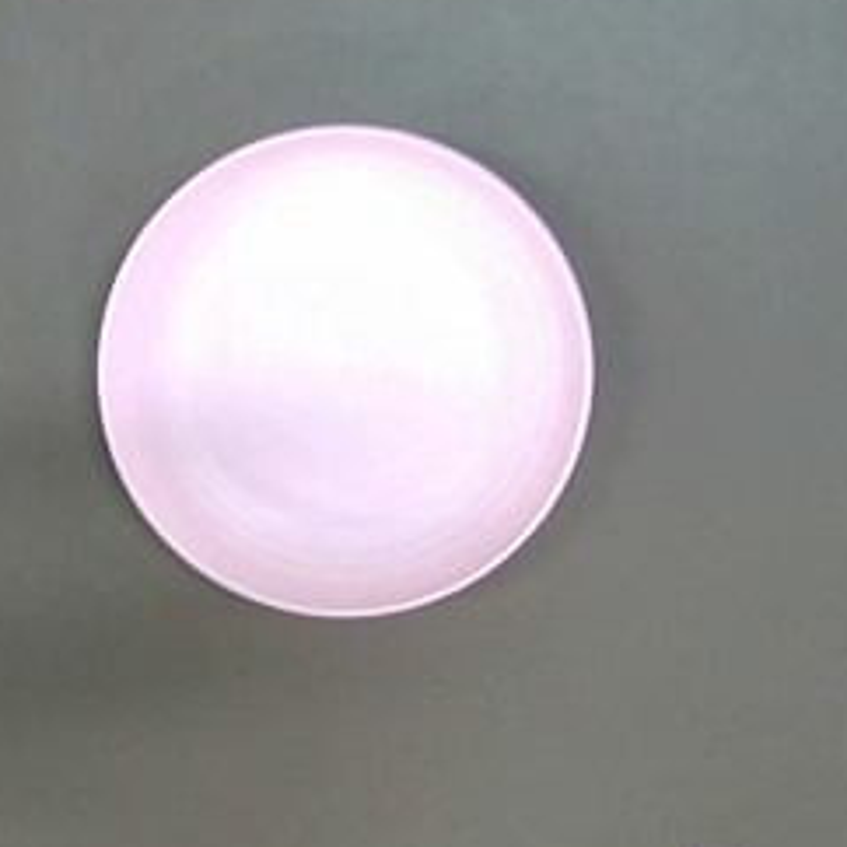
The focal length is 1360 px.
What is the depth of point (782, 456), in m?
0.57
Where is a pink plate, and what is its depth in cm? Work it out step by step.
Position in the image: (348, 341)
Edge pixels: (99, 371), (589, 371)
Size in the image = 589 - 99 = 490 px
Real size ≈ 19.6 cm
Distance from the camera = focal length × real size / size in the image = 1360 × 19.6 / 490 = 54.4 cm
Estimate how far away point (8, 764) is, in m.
0.59
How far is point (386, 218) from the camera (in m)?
0.55
